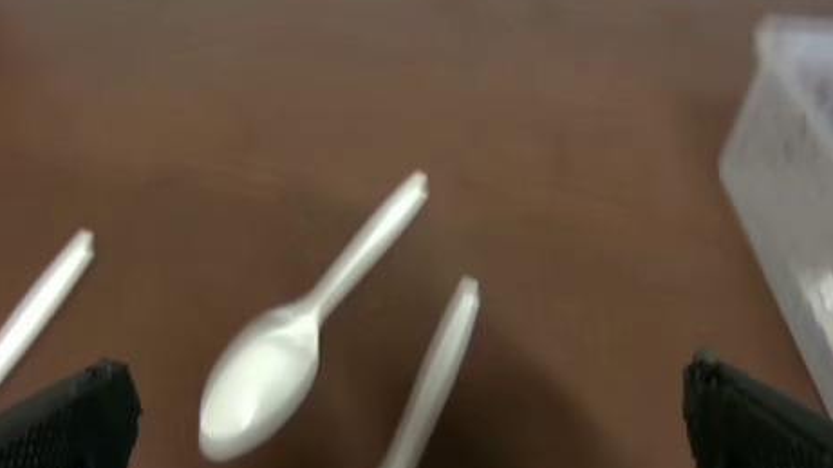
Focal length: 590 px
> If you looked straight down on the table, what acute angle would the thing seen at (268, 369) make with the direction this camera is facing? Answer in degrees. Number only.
20
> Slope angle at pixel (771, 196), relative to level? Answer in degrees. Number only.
82
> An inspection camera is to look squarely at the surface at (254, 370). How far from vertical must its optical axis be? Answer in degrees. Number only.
5
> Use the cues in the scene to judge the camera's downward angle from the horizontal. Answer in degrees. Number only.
49
